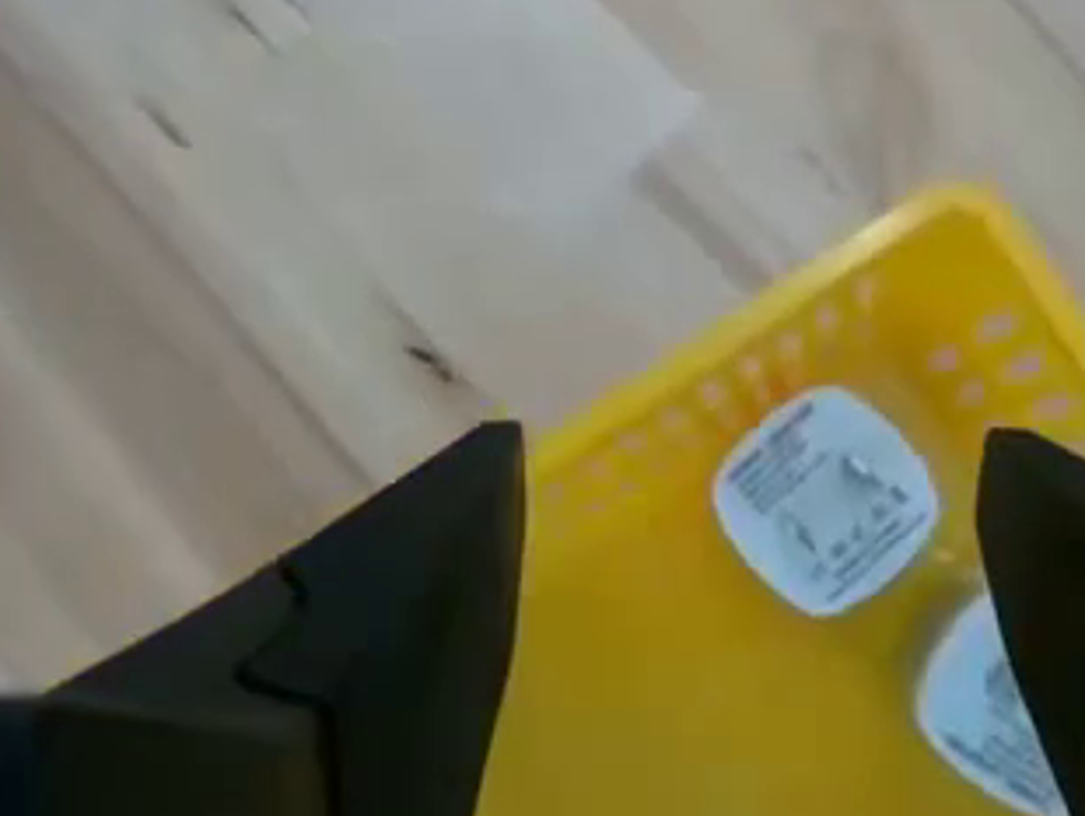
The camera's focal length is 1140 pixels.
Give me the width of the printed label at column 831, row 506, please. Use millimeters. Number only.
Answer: 30
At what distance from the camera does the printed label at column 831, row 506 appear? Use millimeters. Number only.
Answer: 172
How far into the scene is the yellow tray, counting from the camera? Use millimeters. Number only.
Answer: 202
